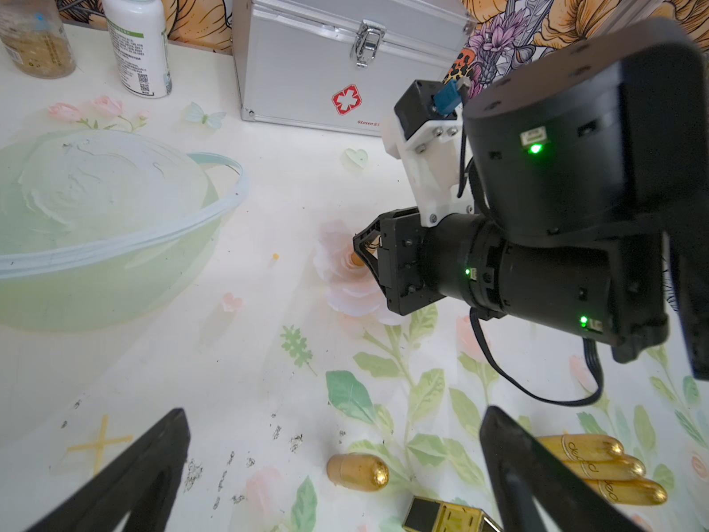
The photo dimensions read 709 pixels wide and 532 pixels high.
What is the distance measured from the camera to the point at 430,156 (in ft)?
0.704

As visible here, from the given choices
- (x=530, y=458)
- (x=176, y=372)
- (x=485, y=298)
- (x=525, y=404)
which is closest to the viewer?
(x=530, y=458)

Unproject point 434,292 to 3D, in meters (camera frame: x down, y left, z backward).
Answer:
(0.018, -0.059, -0.230)

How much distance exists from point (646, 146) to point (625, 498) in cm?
29.5

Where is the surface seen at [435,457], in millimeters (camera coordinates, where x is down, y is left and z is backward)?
(154, -69, -266)

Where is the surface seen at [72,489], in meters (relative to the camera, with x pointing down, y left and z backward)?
(0.124, 0.167, -0.171)

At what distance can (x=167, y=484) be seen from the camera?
8.2cm

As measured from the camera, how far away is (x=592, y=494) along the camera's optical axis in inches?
2.67

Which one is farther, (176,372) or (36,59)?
(36,59)

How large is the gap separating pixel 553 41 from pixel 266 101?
2.065 feet

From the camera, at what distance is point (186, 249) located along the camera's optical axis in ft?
0.859

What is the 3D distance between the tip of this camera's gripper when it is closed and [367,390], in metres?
0.181

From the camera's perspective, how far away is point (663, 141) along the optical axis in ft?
0.337

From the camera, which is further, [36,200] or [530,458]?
[36,200]

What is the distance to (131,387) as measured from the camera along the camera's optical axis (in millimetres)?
203

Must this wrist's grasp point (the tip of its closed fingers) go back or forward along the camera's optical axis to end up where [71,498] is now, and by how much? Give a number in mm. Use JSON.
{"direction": "back", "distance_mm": 37}

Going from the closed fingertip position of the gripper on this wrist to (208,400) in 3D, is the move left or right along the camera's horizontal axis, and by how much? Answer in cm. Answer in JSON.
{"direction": "left", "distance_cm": 10.3}

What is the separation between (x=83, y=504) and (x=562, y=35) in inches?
34.37

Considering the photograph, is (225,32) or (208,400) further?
(225,32)

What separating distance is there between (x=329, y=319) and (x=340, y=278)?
45 millimetres

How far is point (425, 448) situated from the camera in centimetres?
26.5

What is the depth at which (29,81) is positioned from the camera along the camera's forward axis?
27.4 centimetres

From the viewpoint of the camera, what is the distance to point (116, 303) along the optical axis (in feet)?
0.729

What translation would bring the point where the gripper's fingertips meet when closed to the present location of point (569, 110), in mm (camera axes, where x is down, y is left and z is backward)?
(-96, -77, -6)

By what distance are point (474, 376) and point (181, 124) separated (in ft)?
1.344

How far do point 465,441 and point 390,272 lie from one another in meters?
0.179

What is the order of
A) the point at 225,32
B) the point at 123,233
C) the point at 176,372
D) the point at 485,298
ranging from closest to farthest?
1. the point at 485,298
2. the point at 176,372
3. the point at 123,233
4. the point at 225,32
